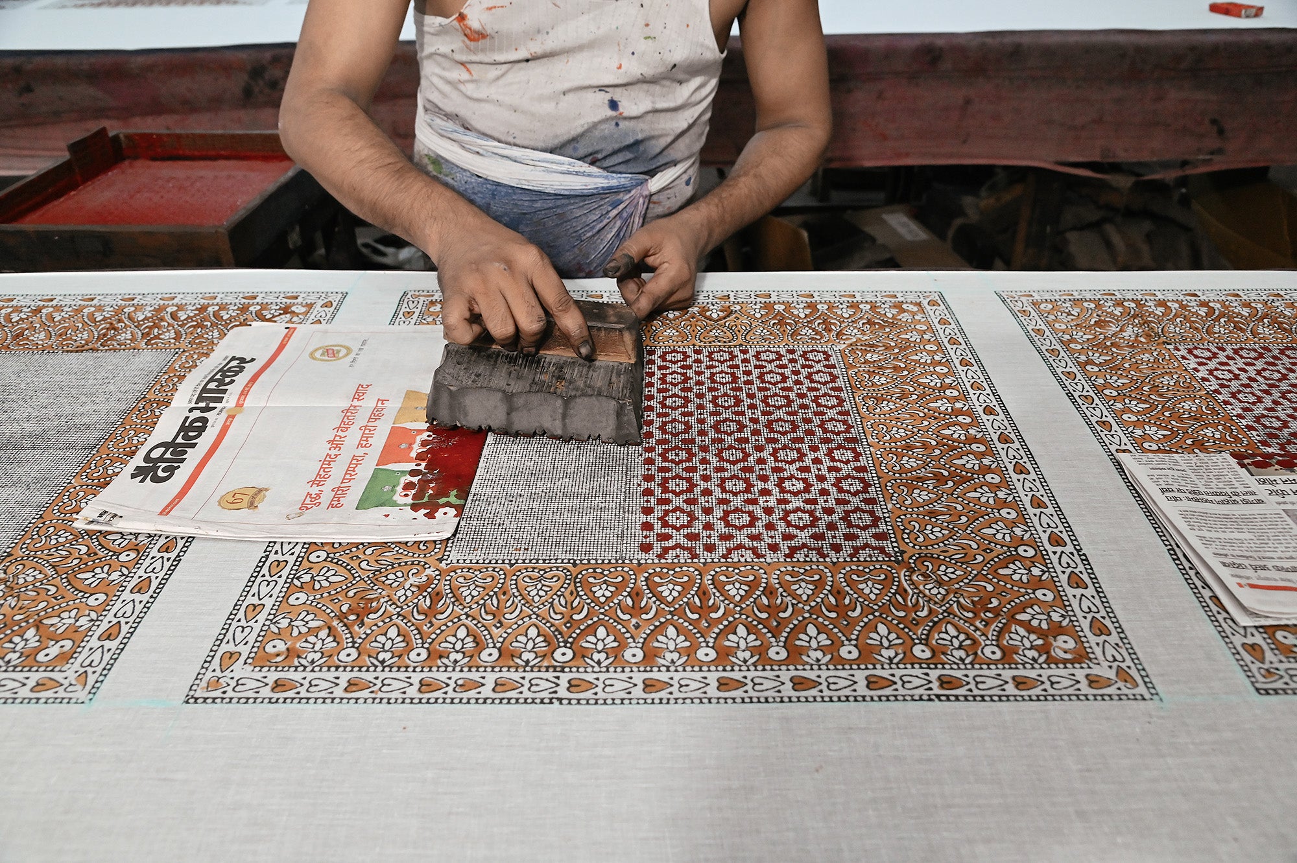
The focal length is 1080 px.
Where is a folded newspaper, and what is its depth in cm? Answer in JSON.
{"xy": [298, 445], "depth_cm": 73.4}
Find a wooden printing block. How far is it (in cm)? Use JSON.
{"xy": [547, 384], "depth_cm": 73.5}
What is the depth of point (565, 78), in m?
1.04
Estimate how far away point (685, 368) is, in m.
0.83
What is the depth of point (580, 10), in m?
1.01
